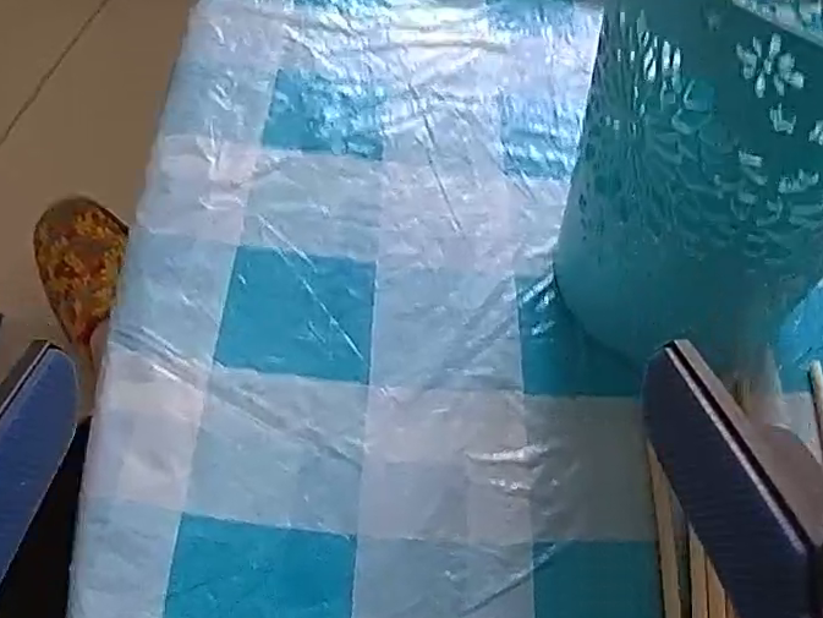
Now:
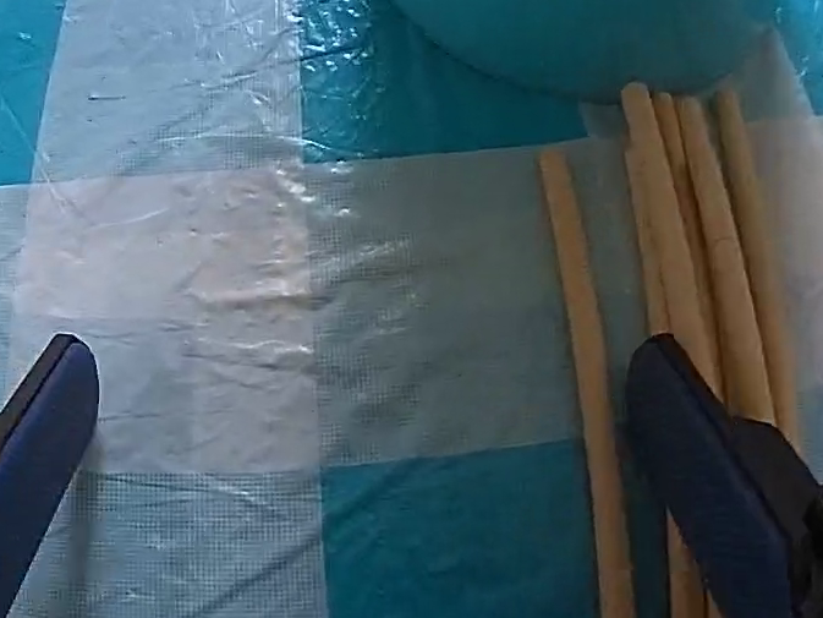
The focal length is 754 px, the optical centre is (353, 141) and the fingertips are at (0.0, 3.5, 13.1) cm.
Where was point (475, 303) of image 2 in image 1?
[607, 472]
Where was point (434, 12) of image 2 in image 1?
[591, 317]
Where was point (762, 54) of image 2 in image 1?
[758, 357]
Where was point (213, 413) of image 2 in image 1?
[479, 513]
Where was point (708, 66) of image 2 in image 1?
[734, 362]
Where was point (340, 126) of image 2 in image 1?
[542, 377]
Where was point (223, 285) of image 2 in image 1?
[482, 452]
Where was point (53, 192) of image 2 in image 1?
[383, 392]
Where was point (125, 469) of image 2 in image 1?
[433, 538]
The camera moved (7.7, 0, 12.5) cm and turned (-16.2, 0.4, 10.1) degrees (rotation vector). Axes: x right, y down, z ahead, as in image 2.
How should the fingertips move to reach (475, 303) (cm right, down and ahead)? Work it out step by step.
Match in image 1: (607, 472)
Lens distortion: too large to triangulate
Estimated depth ≈ 12.7 cm
Right of the camera = (x − centre x) × depth / focal length = (475 − 353) × 12.7 / 754 = 2.1 cm
Down from the camera = (y − centre y) × depth / focal length = (303 − 141) × 12.7 / 754 = 2.7 cm
From the fingertips = (right, down, depth) − fingertips = (2.1, 2.7, 12.7) − (0.0, 3.5, 13.1) = (2.1, -0.8, -0.4) cm
Between the fingers? maybe
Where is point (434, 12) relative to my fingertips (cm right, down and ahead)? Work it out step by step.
Match in image 1: (591, 317)
Lens distortion: too large to triangulate
Estimated depth ≈ 14.9 cm
Right of the camera = (x − centre x) × depth / focal length = (434 − 353) × 14.9 / 754 = 1.6 cm
Down from the camera = (y − centre y) × depth / focal length = (12 − 141) × 14.9 / 754 = -2.5 cm
From the fingertips = (right, down, depth) − fingertips = (1.6, -2.5, 14.9) − (0.0, 3.5, 13.1) = (1.6, -6.0, 1.8) cm
Between the fingers? no
